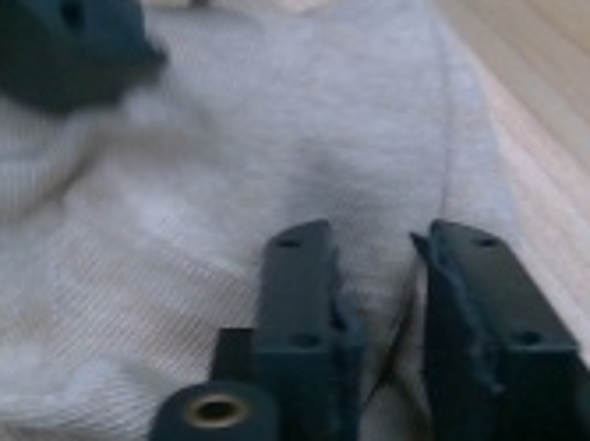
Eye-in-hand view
Camera-to-pixel (22, 294) range? I need it in inches. Leave out the unit. -> 4.0
I need the actual distance from pixel (22, 294) to pixel (238, 245), not the on-screen one. I need it in inches. Leave out the unit. -> 1.2
Quick one: depth of pixel (238, 245)? I need it in inches. Leave out the unit. -> 4.0
Calculate the distance from pixel (171, 269) to pixel (114, 336). I need it in inches. Leave out the unit. -> 0.4
Need depth of pixel (171, 269) from the camera. I need it in inches. Leave out the unit. -> 4.0
